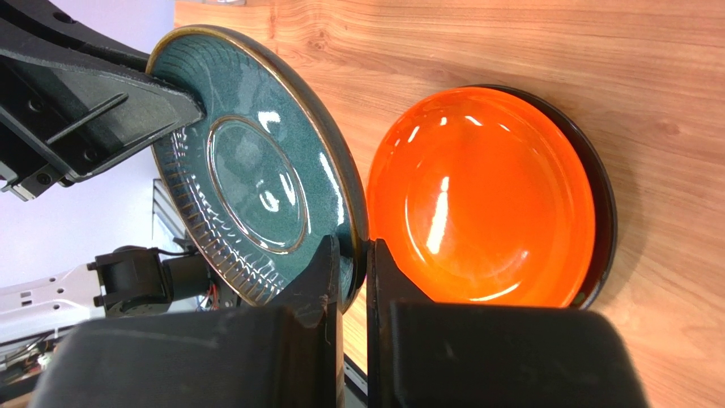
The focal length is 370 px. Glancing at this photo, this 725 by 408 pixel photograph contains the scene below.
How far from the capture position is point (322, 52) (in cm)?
34.3

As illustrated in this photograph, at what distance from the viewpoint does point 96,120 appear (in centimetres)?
17.8

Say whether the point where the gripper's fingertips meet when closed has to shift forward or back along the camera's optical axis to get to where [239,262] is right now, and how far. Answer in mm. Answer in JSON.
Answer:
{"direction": "forward", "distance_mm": 48}

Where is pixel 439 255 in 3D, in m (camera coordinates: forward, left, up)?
(0.250, -0.056, -0.036)

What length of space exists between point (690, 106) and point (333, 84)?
0.252 m

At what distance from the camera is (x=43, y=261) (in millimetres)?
714

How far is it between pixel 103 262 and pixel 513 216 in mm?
484

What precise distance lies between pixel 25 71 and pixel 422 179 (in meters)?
0.219

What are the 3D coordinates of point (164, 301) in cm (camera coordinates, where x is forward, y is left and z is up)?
(48.9, 26.1, -13.3)

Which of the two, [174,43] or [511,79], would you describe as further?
[511,79]

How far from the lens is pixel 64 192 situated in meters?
0.691

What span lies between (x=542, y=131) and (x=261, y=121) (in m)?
0.134

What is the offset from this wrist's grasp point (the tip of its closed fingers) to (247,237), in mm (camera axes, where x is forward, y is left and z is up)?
(45, 58, -1)

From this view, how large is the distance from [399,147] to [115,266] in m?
0.414

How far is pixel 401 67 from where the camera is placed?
0.277 meters

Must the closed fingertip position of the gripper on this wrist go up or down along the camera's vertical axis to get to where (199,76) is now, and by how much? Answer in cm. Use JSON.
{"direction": "up", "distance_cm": 7.3}

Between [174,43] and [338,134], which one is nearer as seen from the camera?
[338,134]

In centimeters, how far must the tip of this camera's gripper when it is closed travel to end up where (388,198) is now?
12.2

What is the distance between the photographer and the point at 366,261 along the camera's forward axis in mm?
121

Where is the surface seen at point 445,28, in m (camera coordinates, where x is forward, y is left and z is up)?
(0.248, -0.060, 0.119)

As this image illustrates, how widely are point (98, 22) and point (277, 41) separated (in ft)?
1.421

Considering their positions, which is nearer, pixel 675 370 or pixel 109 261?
pixel 675 370

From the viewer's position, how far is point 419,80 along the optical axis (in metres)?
0.267

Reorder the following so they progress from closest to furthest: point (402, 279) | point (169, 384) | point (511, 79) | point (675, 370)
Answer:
point (169, 384) → point (402, 279) → point (675, 370) → point (511, 79)

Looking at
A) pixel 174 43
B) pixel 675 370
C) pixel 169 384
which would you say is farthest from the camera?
pixel 675 370

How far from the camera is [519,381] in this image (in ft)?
0.098

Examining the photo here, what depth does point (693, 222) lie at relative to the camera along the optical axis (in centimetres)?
16.5
